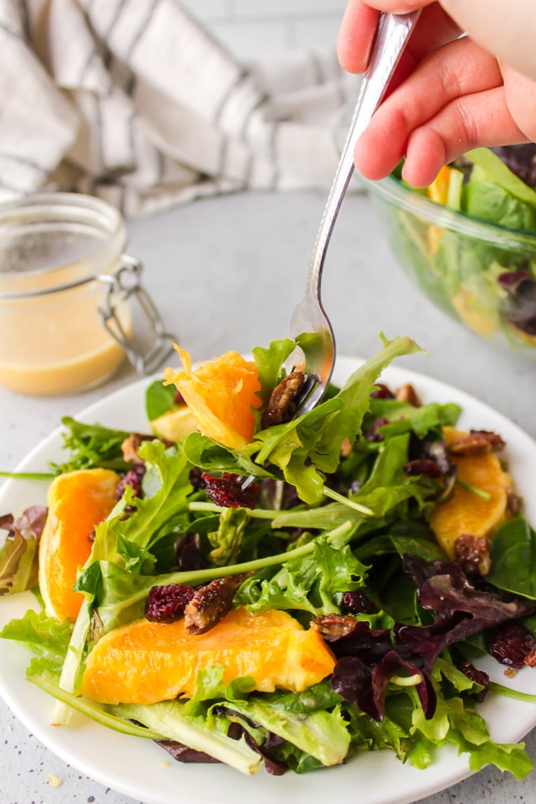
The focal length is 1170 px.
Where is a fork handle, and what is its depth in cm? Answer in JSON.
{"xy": [360, 121], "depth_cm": 34.7}
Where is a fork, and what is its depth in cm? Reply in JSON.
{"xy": [310, 304], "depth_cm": 36.6}
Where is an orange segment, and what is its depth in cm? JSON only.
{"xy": [186, 654], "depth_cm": 33.9}
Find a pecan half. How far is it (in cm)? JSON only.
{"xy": [210, 604], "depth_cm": 34.6}
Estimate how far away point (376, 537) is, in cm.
38.4
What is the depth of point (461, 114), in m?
0.369
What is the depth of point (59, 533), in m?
0.377
